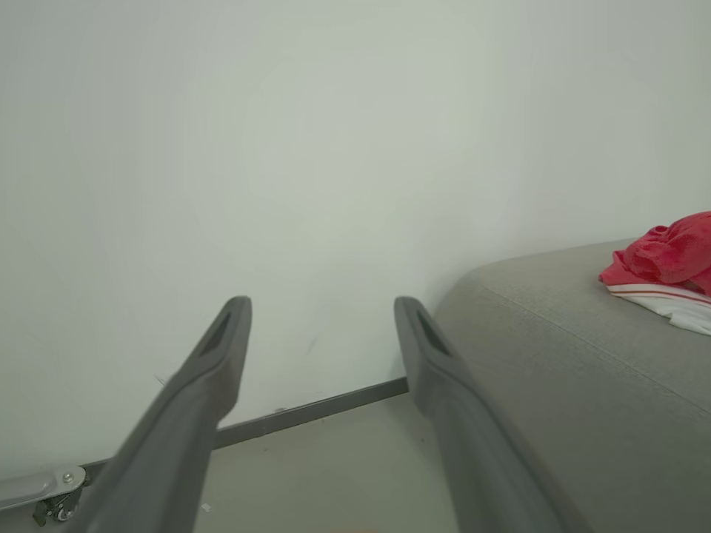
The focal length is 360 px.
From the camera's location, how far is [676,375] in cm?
40.3

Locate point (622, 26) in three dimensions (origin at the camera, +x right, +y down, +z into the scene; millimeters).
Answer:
(478, -430, 649)

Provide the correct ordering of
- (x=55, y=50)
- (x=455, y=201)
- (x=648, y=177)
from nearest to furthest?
(x=55, y=50) → (x=455, y=201) → (x=648, y=177)

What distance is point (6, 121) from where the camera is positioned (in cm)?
34.7

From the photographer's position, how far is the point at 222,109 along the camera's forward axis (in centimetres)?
43.8

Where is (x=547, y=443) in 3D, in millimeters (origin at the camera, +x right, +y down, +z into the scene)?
(256, 236, 503)

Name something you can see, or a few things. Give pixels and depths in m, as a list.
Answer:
- seat (598, 386): 0.448 m

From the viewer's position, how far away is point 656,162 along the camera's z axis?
0.866 m

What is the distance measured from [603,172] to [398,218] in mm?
500

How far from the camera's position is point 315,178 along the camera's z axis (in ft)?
1.729

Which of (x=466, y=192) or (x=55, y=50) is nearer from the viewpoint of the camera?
(x=55, y=50)

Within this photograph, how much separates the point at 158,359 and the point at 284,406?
0.250 metres

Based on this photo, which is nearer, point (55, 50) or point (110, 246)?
point (55, 50)

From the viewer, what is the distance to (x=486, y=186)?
672mm

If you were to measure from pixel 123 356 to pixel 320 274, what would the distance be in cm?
31.5

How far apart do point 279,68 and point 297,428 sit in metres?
0.615

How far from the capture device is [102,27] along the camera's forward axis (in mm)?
352

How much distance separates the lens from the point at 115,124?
1.291ft
